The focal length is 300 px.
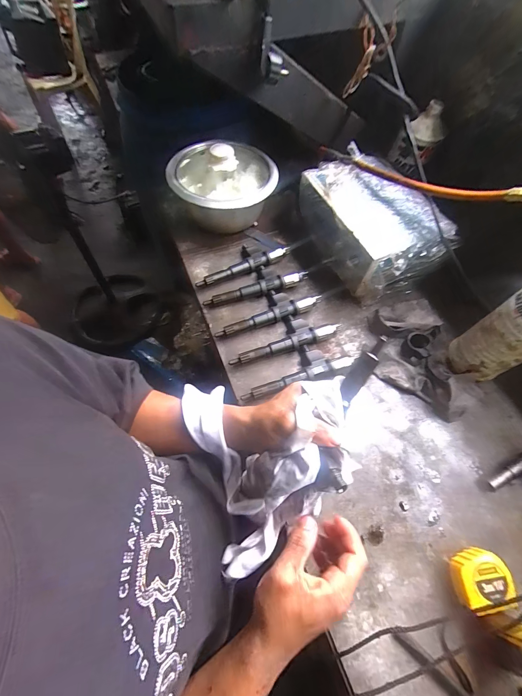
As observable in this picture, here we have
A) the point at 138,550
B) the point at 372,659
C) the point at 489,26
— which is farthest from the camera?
the point at 489,26

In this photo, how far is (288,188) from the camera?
28.80 inches

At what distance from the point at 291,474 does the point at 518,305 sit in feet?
1.244

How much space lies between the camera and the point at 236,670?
246mm

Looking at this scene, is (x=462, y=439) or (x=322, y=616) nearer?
(x=322, y=616)

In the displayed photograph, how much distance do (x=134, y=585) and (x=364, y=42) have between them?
2.500 ft

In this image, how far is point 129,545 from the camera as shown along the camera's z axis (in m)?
0.194

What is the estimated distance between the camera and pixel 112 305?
172.0cm

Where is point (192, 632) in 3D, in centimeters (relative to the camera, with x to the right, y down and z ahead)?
(-5.4, 22.3, 23.4)

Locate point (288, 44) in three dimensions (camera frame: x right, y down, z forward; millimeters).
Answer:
(42, -468, 461)

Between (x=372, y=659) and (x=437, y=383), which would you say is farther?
(x=437, y=383)

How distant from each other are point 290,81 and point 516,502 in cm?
75.0

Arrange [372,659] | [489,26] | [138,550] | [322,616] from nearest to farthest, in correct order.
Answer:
[138,550]
[322,616]
[372,659]
[489,26]

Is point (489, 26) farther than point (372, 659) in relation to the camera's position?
Yes

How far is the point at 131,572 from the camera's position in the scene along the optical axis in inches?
7.52

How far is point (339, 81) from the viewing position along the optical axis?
0.611 m

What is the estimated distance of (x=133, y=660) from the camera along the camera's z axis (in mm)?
173

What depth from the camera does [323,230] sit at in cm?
59.4

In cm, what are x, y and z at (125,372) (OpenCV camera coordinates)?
(-17.0, 3.1, 37.4)

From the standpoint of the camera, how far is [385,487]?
1.442 feet

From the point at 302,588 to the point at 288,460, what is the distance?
0.335ft

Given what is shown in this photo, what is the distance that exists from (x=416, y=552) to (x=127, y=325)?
1691 mm

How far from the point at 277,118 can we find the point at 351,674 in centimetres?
87.1
